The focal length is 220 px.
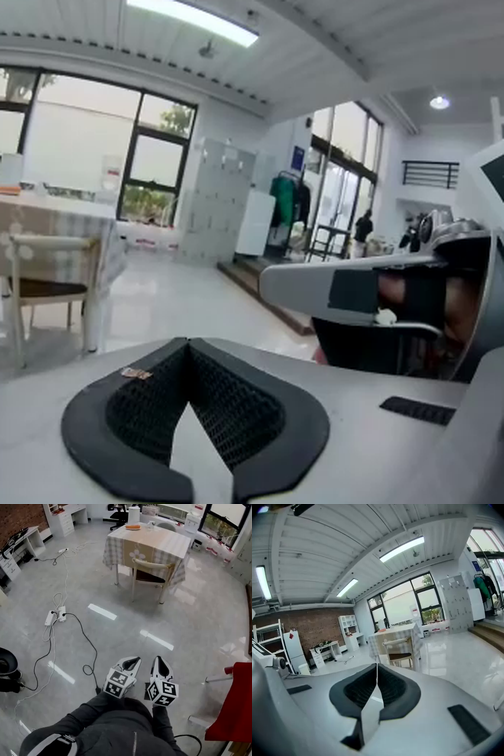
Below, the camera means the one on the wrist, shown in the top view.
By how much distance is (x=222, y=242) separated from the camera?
10.846ft

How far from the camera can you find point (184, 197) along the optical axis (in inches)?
124.39

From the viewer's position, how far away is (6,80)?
129.8cm

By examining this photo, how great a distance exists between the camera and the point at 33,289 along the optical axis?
2.097ft

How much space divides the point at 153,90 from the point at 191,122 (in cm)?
83.7

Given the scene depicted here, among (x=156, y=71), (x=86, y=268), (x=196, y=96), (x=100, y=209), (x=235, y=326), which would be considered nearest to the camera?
(x=86, y=268)

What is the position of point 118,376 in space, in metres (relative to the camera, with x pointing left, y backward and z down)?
(0.045, -0.064, 0.047)

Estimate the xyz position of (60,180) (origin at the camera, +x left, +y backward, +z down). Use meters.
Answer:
(2.819, -2.321, -1.081)

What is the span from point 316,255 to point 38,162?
207.13 inches

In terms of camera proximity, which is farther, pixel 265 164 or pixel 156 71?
pixel 265 164

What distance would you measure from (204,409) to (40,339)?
4.669 feet

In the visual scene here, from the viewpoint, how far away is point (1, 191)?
0.617 metres

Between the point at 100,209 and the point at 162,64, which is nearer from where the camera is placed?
the point at 100,209

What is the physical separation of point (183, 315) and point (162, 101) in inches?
130.77

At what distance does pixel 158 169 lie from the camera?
314.3cm

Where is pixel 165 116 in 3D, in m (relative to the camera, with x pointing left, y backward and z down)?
(1.292, -2.980, -2.242)

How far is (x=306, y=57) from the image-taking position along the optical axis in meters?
2.119

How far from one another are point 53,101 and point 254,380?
4.118 meters

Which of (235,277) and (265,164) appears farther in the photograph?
(265,164)

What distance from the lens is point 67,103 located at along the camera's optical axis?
2.057 meters

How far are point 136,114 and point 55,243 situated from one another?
3.180m

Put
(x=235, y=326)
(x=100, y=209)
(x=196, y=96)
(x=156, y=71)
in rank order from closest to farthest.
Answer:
(x=100, y=209) → (x=235, y=326) → (x=156, y=71) → (x=196, y=96)

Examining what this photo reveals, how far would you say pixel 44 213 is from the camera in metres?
0.641
